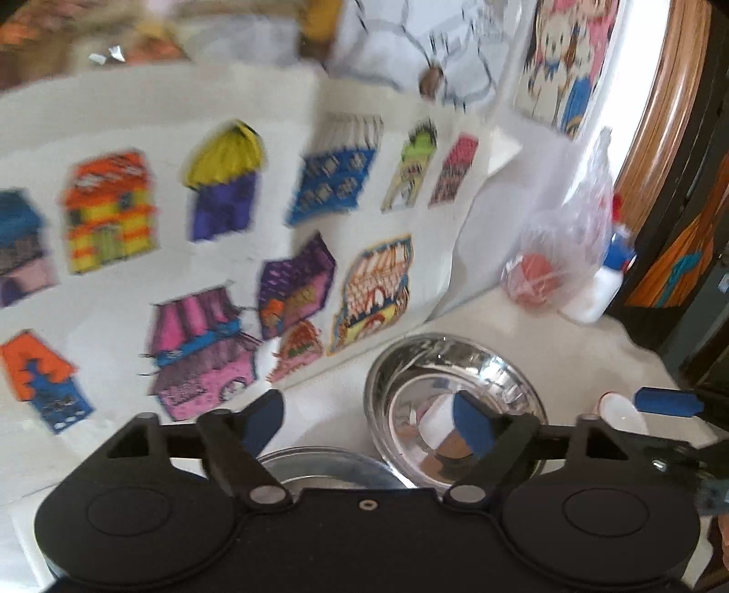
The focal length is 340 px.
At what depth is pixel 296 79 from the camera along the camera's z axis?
0.12 m

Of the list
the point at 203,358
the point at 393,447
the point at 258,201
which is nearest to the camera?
the point at 258,201

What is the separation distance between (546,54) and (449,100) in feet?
0.49

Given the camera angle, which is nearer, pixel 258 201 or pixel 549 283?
pixel 258 201

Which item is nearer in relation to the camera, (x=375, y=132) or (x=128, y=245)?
(x=128, y=245)

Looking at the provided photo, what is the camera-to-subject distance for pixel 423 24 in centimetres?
13.6

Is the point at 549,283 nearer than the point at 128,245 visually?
No

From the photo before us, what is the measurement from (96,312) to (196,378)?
0.289 feet

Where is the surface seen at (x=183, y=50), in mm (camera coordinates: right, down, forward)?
(-68, -98, 84)

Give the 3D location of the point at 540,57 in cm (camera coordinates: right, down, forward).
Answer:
(15.6, -23.2, 21.1)

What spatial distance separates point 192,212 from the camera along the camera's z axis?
133mm

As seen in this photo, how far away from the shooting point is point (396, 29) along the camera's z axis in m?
0.13

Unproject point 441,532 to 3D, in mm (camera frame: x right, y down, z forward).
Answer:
(13, 39, 51)

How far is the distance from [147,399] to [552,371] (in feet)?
1.33

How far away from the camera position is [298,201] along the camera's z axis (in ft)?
0.56

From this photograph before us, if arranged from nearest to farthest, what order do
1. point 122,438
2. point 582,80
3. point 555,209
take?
point 122,438 < point 582,80 < point 555,209

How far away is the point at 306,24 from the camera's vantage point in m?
0.11

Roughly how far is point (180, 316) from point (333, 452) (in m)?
0.13

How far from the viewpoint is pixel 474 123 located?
21.9 centimetres

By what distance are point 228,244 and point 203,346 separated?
6.8cm

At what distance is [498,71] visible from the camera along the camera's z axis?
196mm

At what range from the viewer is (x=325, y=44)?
0.12 meters
